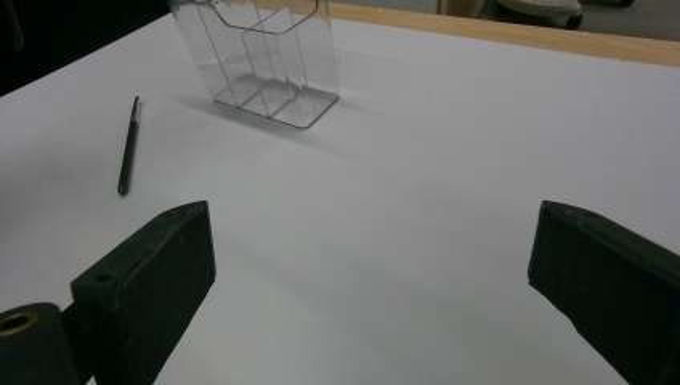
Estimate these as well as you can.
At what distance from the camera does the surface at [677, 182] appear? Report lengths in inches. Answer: Approximately 9 in.
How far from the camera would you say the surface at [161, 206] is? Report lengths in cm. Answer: 26 cm or so.
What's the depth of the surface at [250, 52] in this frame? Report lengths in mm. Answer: Close to 269 mm.
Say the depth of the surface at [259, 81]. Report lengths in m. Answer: Looks like 0.29 m.
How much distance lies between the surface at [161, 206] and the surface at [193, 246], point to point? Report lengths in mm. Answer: My estimate is 213 mm.
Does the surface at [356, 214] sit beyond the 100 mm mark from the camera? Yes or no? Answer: yes
